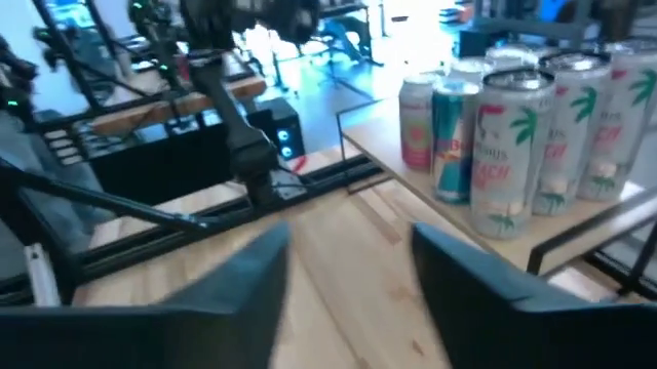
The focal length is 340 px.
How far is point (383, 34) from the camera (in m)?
4.442
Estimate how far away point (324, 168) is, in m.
0.766
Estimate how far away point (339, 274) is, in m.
0.523
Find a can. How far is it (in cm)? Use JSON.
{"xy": [516, 96], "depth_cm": 25.6}
